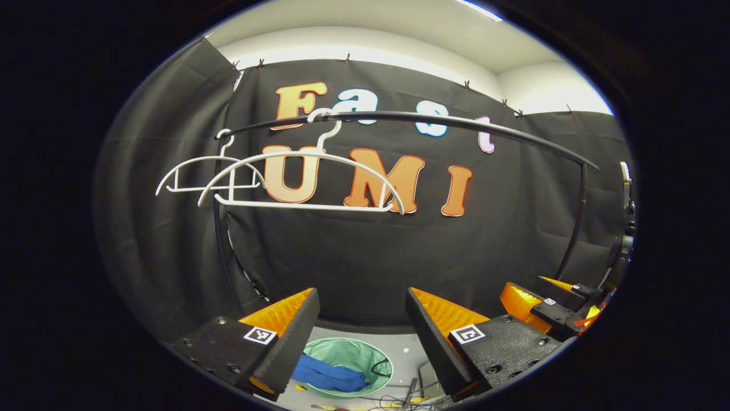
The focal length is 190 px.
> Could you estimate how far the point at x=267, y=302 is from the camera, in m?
1.025 m.
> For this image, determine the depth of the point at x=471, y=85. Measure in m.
0.676 m.
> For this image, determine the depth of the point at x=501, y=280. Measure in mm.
804 mm.
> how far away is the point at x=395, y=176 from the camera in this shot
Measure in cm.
76.5 cm.
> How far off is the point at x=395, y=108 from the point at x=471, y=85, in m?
0.563 m.
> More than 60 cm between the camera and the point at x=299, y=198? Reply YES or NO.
YES.
